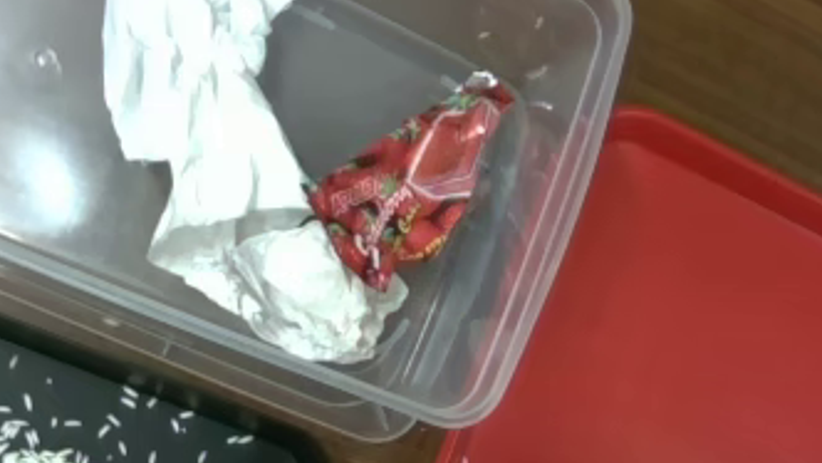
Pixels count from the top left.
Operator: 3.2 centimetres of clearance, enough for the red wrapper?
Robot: nope
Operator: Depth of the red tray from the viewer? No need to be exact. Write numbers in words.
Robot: forty-one centimetres
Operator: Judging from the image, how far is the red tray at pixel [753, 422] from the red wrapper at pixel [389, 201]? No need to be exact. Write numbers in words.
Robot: twenty-two centimetres
